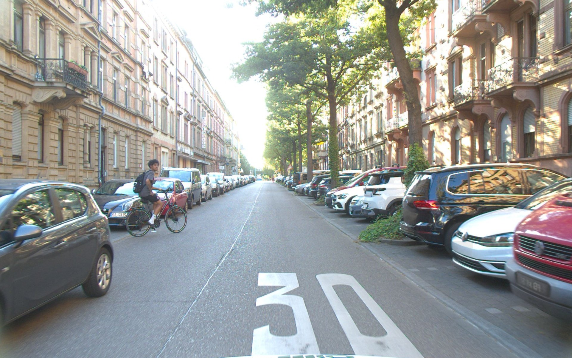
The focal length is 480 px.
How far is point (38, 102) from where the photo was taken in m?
19.0

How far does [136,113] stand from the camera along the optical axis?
111 ft

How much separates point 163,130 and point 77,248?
128 feet

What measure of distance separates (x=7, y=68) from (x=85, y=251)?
46.6 ft

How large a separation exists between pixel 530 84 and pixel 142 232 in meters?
15.3

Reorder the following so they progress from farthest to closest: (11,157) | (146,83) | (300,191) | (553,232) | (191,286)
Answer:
1. (300,191)
2. (146,83)
3. (11,157)
4. (191,286)
5. (553,232)

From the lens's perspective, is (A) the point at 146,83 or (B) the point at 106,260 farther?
(A) the point at 146,83

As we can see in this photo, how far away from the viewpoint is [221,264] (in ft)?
28.1

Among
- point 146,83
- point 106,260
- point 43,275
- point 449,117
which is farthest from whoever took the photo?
point 146,83

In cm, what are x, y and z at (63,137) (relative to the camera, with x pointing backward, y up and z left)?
(-2244, 173, 1061)

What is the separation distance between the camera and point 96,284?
6087mm

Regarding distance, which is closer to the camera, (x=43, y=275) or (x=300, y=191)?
(x=43, y=275)

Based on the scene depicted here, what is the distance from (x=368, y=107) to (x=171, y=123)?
2028 cm

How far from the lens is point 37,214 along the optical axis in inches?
196

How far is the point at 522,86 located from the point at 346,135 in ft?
153

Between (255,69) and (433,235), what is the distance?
53.3ft

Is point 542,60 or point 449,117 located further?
point 449,117

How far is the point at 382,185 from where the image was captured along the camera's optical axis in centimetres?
1364

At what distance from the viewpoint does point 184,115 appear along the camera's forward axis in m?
52.7

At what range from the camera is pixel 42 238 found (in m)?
4.60

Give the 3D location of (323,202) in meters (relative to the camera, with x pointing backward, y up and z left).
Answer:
(-26.27, -1.38, -1.80)

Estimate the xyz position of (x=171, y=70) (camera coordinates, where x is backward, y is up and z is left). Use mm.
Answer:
(-46556, 9683, 11509)

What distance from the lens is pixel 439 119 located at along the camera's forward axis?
1160 inches
